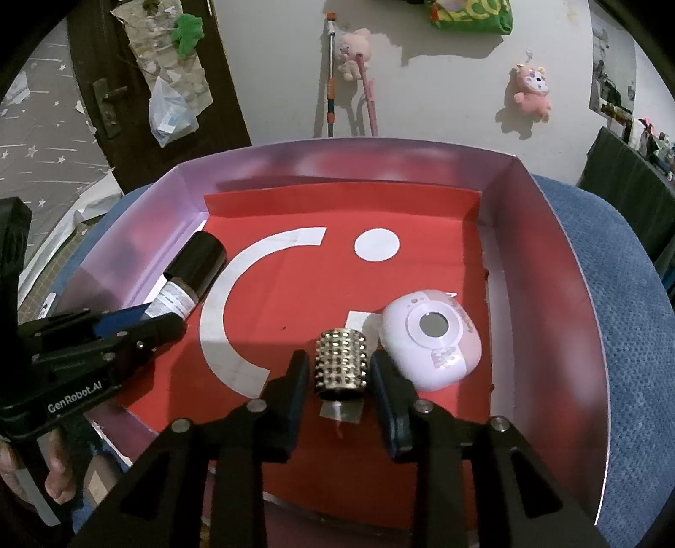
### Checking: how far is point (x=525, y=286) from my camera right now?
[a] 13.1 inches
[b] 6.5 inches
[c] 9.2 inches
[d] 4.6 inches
d

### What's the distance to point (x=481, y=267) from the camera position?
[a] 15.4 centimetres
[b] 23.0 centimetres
a

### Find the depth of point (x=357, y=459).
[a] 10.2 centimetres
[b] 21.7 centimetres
a

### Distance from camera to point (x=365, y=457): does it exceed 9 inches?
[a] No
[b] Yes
a

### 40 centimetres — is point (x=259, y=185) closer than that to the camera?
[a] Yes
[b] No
a

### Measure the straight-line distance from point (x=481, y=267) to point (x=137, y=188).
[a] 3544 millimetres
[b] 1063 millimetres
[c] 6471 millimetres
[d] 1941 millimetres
b

